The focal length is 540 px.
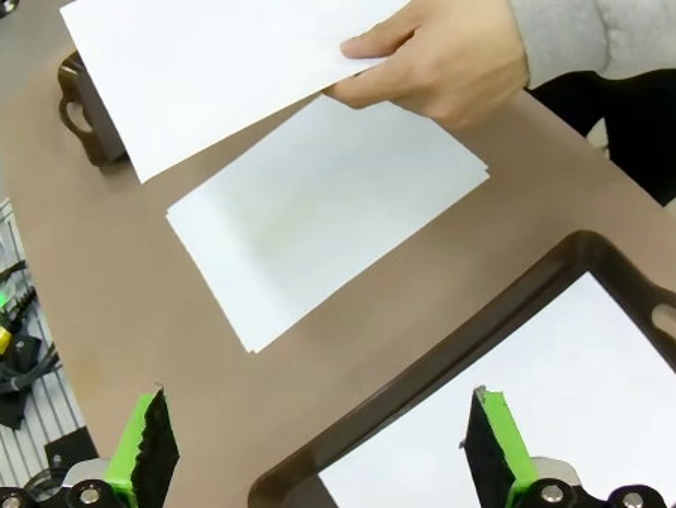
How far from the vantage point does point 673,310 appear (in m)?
0.42

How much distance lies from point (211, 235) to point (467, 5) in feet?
1.24

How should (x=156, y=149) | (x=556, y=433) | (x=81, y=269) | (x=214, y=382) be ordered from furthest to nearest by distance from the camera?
1. (x=81, y=269)
2. (x=214, y=382)
3. (x=556, y=433)
4. (x=156, y=149)

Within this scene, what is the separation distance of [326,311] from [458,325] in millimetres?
124

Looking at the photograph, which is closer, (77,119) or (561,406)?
(561,406)

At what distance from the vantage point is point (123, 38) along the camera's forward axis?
33.5 centimetres

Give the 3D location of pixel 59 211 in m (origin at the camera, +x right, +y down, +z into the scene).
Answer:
(-0.370, -0.056, 0.656)

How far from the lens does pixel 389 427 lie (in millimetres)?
444

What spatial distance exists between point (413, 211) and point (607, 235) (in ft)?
0.63

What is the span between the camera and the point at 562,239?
482 mm

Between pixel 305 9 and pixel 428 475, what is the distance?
1.214 feet

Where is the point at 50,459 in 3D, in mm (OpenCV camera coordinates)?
(-402, 291, 651)

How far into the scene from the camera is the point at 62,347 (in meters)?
0.56

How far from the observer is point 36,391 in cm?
71.3

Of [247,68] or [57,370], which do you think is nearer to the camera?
[247,68]

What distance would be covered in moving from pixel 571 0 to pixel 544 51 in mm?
38

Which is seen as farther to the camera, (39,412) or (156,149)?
(39,412)

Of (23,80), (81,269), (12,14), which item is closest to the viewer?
(81,269)

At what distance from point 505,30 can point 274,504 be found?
0.40 metres

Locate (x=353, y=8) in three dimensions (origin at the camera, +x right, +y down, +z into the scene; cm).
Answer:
(1.2, -16.9, 34.8)

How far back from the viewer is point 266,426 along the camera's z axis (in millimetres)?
476

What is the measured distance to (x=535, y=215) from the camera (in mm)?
498

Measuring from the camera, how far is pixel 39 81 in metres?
0.80
